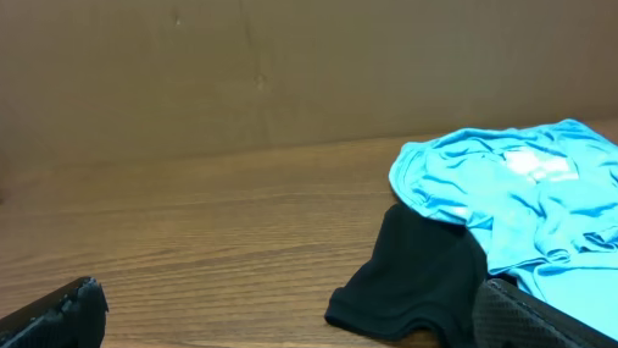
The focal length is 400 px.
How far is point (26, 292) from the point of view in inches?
15.89

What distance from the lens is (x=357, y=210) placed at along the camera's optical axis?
462 mm

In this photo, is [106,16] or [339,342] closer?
[339,342]

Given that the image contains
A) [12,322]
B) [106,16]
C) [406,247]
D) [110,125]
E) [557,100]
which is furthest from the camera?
[110,125]

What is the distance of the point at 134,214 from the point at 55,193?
19.6cm

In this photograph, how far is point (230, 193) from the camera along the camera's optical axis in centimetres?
53.6

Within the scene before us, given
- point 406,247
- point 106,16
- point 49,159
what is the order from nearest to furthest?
point 406,247 → point 106,16 → point 49,159

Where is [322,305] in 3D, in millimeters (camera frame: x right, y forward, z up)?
(11, 344, -112)

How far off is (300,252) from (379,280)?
91mm

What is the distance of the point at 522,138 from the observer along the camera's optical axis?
519 millimetres

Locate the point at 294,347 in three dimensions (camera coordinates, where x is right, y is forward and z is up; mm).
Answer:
(-12, 310, -133)

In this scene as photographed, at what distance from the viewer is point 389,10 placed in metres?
0.533

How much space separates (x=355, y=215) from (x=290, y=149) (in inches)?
8.61

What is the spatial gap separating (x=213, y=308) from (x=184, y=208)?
19.7cm

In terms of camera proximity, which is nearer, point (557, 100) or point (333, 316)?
point (333, 316)

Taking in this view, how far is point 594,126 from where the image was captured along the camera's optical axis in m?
0.572

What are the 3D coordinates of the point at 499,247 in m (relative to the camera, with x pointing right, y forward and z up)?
(0.160, 0.344, -0.061)

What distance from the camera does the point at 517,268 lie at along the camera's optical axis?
0.314 metres

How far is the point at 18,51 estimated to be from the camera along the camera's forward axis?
23.11 inches

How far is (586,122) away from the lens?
58.4 centimetres

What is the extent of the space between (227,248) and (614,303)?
1.090 feet

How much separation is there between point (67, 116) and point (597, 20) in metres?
0.808

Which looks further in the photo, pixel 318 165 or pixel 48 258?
pixel 318 165
